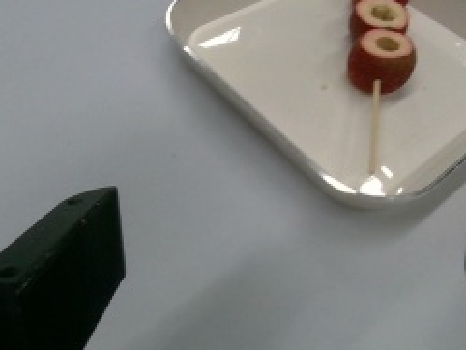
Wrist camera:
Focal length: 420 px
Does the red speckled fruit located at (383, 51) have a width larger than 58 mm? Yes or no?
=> No.
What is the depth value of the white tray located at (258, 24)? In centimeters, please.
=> Roughly 22.6 cm.
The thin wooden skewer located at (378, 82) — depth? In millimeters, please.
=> Roughly 193 mm.
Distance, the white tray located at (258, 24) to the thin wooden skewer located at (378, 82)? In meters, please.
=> Roughly 0.075 m.
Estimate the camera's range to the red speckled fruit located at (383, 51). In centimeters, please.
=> Roughly 18.8 cm.
